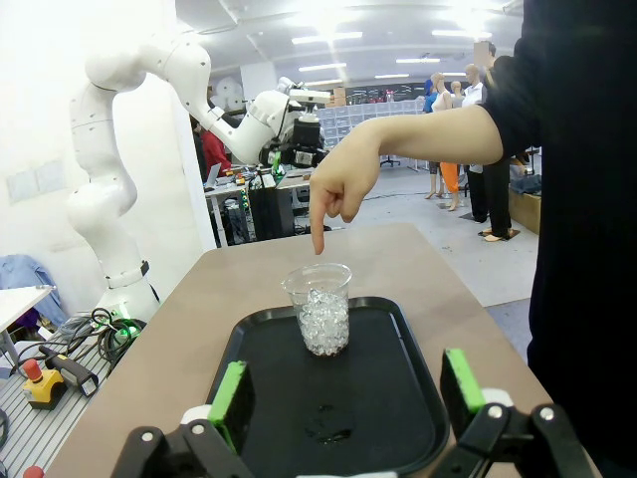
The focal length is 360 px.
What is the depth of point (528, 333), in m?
1.77
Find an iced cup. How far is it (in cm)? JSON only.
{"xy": [322, 311], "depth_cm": 42.5}
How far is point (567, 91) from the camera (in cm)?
29.3
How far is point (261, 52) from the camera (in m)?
4.95
